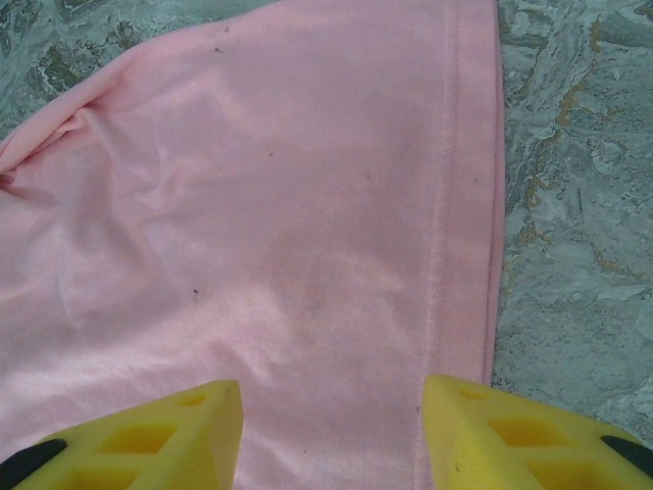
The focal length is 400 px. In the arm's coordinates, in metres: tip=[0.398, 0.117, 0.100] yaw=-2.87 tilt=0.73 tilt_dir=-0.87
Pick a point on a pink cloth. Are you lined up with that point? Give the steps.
Pink cloth: pixel (259, 203)
Going straight down, the gripper lands at: (399, 366)
Error right in the picture ≈ -0.066 m
Error up in the picture ≈ 0.079 m
Picture right, in the arm's axes = (cos(yaw), sin(yaw)) = (cos(-2.87), sin(-2.87)) = (-0.963, -0.268)
Picture up, in the arm's axes = (-sin(yaw), cos(yaw)) = (0.268, -0.963)
Move = error right * picture right + error up * picture up = -0.066 * (-0.963, -0.268) + 0.079 * (0.268, -0.963) = (0.085, -0.058) m
New position = tip + move = (0.398, 0.117) + (0.085, -0.058) = (0.483, 0.059) m
Distance to move = sqrt(0.085^2 + (-0.058)^2) = 0.103 m
Lined up (within 0.02 m)? 0.103 >= 0.02, so no
